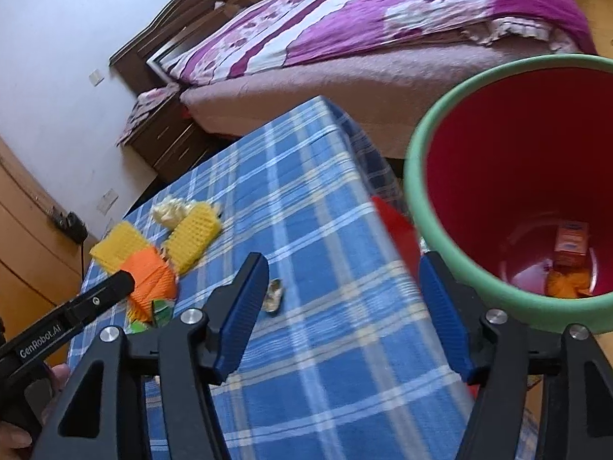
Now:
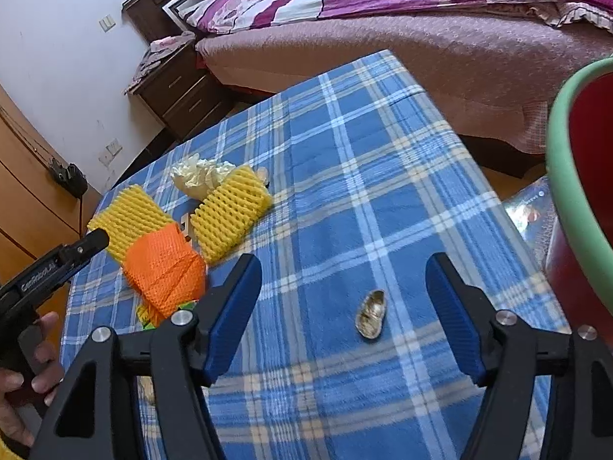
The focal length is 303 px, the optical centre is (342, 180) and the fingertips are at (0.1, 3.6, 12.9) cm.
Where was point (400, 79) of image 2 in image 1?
[321, 121]
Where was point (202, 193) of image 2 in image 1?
[174, 224]
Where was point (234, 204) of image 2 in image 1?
[195, 230]
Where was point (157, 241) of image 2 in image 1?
[140, 260]
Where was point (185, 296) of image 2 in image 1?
[159, 295]
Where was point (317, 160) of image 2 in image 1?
[254, 193]
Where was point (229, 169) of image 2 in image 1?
[193, 204]
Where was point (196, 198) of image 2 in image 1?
[171, 228]
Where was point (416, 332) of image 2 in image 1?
[303, 307]
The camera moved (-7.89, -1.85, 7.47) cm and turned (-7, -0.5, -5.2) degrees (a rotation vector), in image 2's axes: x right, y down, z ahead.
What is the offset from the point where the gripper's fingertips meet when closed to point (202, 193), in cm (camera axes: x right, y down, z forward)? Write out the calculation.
Match in image 1: (174, 224)
Lens distortion: too large to triangulate
Depth by eye ≈ 28.1 cm
Right of the camera ≈ -14.0 cm
Down from the camera ≈ 1.3 cm
From the fingertips = (right, down, depth) - fingertips = (-14.0, 1.3, 28.1) - (0.1, 3.6, 12.9) = (-14.1, -2.3, 15.2) cm
Between the fingers? no
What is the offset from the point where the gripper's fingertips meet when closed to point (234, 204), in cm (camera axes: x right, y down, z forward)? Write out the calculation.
Match in image 1: (195, 230)
Lens distortion: too large to triangulate
Depth by eye ≈ 25.6 cm
Right of the camera ≈ -9.6 cm
Down from the camera ≈ 2.1 cm
From the fingertips = (right, down, depth) - fingertips = (-9.6, 2.1, 25.6) - (0.1, 3.6, 12.9) = (-9.7, -1.5, 12.7) cm
Between the fingers? no
